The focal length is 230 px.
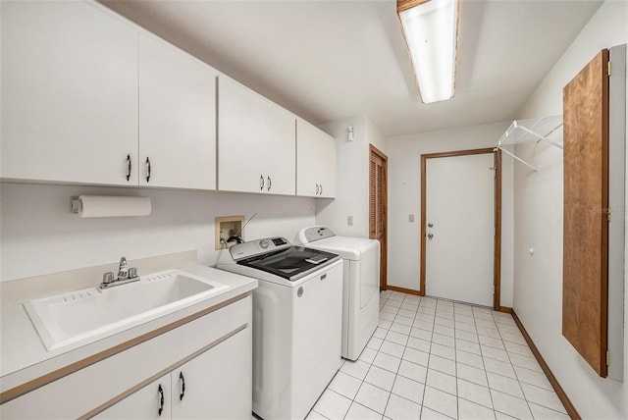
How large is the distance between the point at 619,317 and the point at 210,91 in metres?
2.32

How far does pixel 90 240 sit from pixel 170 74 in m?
0.95

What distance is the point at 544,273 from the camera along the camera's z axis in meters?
1.88

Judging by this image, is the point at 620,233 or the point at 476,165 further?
the point at 476,165

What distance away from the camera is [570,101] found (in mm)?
1354

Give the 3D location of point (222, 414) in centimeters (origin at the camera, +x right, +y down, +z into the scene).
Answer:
(-46, 104, 117)

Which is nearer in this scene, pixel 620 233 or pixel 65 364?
pixel 65 364

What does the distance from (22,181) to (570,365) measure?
9.91 ft

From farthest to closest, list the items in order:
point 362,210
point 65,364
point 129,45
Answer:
point 362,210 > point 129,45 > point 65,364

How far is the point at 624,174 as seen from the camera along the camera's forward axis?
3.40ft

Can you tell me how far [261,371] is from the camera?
1453 millimetres

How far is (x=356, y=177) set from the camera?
8.78ft

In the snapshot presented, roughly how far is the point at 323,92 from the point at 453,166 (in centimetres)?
218

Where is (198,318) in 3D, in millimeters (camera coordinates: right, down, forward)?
(-529, 498, 1063)

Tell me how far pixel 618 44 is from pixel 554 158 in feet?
2.67

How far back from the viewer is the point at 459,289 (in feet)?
10.5

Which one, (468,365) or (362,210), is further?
(362,210)

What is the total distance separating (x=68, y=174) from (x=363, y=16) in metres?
1.58

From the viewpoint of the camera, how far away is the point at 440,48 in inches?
54.5

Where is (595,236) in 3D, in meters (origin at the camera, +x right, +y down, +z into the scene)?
(1.36, 0.13, 1.12)

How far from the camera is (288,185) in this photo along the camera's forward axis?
2.00 metres

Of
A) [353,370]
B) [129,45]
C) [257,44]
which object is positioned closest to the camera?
[129,45]

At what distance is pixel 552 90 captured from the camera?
175 centimetres
